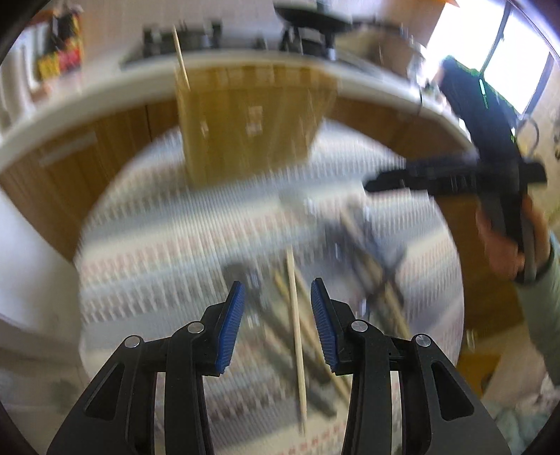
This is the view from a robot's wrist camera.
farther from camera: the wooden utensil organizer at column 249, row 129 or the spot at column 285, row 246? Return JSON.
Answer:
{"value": "spot at column 285, row 246"}
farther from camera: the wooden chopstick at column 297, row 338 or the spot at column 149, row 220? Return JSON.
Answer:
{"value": "spot at column 149, row 220"}
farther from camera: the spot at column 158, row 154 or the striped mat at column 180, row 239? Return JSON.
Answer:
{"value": "spot at column 158, row 154"}
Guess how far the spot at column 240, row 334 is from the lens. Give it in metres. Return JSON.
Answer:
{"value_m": 0.185}
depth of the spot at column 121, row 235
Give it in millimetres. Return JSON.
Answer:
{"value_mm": 205}
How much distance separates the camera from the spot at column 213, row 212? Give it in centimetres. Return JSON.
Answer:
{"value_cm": 24.9}
